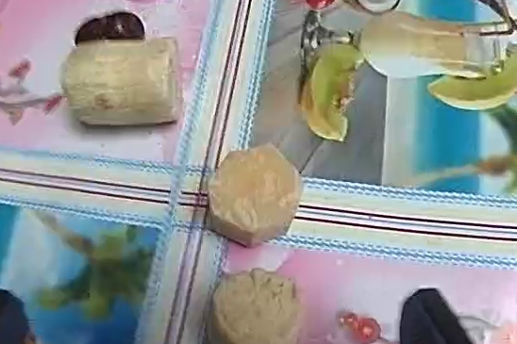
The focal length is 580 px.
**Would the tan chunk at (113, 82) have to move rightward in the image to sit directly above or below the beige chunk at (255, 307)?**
yes

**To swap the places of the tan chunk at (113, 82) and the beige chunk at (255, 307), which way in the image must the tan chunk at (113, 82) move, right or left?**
right

